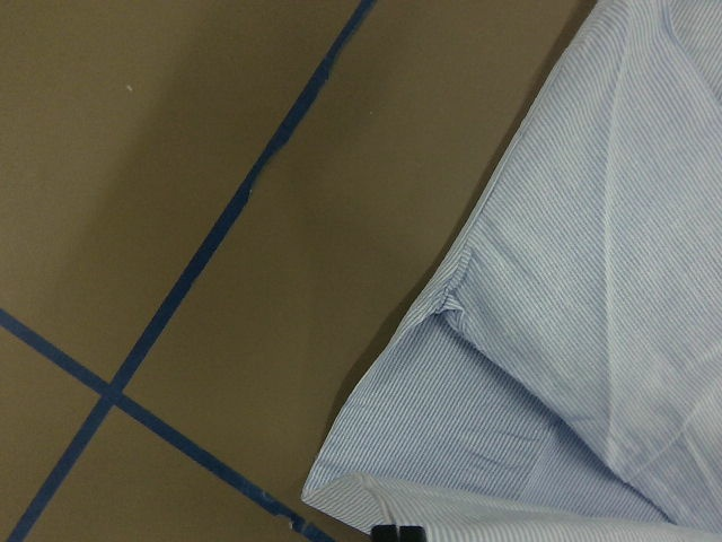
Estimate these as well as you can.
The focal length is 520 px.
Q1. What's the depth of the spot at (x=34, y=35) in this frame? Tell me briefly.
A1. About 336mm from the camera.

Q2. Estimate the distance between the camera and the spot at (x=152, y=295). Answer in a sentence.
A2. It's about 342mm away.

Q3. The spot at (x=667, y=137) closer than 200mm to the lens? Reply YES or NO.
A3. NO

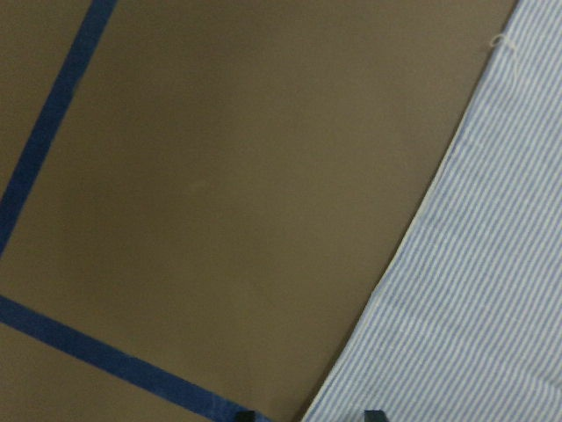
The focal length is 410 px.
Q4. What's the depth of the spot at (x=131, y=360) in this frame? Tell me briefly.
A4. About 161mm from the camera.

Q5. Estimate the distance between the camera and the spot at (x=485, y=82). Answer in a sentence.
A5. It's about 160mm away.

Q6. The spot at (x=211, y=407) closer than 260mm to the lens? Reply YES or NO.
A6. YES

